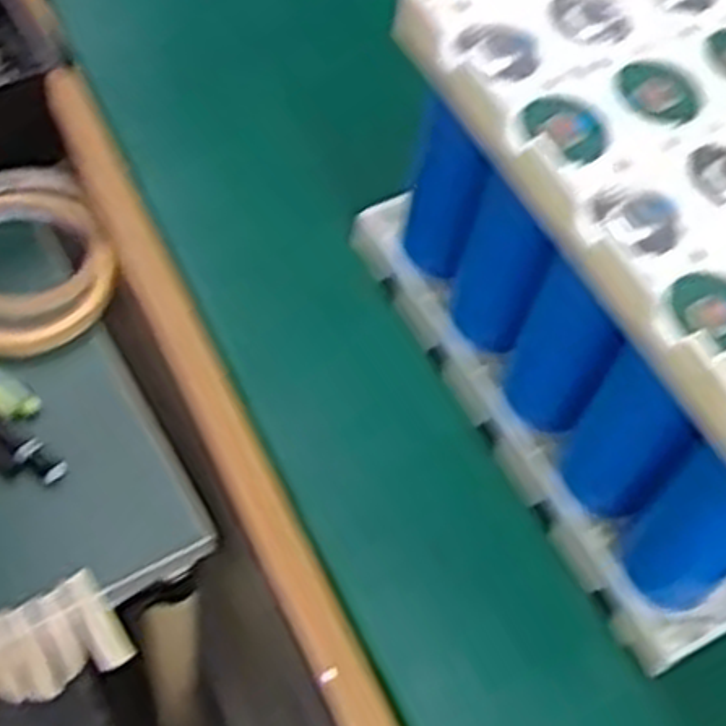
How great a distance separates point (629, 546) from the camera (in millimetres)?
454

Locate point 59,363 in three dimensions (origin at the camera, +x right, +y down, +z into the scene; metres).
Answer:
(-0.148, 0.000, 0.558)

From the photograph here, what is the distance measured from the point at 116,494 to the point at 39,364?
0.262 ft

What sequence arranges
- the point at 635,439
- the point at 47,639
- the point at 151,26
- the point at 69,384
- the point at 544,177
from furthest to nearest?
the point at 151,26 → the point at 69,384 → the point at 47,639 → the point at 635,439 → the point at 544,177

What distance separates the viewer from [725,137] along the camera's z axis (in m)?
0.417

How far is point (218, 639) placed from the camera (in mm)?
786

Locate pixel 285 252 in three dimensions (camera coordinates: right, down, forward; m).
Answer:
(-0.039, -0.055, 0.570)

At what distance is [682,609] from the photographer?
1.498 feet

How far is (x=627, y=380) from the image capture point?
0.422 metres

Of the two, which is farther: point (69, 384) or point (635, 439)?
point (69, 384)

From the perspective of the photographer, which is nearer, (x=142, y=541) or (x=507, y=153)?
(x=507, y=153)

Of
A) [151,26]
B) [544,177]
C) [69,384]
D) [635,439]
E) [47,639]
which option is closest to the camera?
[544,177]

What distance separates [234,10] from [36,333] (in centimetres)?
22.4

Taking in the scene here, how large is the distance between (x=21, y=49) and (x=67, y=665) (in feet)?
1.094

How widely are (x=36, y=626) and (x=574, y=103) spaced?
30.6 cm

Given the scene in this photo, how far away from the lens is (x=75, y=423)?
1.779ft

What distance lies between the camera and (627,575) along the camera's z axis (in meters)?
0.462

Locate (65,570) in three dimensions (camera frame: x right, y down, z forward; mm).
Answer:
(-130, 91, 503)

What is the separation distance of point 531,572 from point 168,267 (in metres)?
0.222

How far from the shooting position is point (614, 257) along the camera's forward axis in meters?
0.378

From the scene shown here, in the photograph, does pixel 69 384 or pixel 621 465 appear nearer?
pixel 621 465

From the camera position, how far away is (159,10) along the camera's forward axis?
635mm

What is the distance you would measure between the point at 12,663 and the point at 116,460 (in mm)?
100
